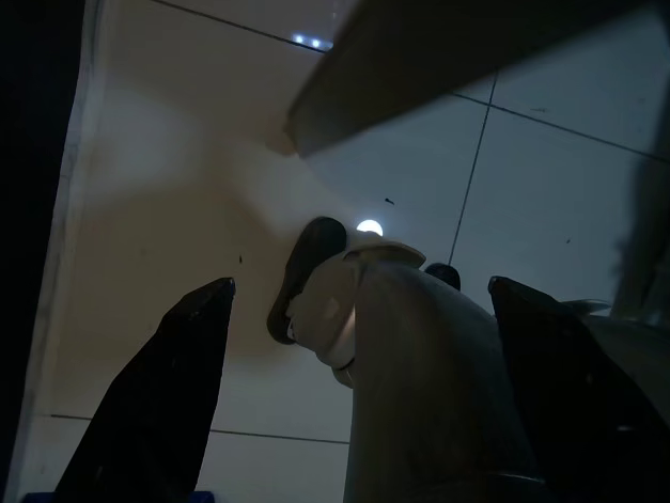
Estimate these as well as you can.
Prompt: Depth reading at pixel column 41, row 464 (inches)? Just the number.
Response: 21.8

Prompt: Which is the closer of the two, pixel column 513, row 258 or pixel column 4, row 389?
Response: pixel column 4, row 389

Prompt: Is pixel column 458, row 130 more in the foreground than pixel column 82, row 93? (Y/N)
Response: N

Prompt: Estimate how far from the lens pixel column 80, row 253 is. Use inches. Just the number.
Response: 21.0

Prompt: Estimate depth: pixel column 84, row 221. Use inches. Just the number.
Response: 20.8

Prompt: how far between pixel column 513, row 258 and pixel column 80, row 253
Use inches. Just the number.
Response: 23.6

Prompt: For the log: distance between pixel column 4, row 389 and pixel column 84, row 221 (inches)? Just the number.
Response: 8.8

